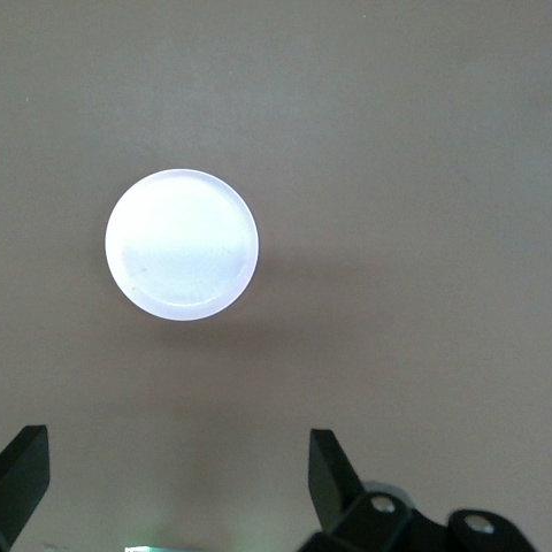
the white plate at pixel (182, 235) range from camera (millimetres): 546
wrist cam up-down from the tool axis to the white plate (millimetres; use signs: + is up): +67
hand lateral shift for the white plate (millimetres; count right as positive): -22
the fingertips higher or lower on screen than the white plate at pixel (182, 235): lower
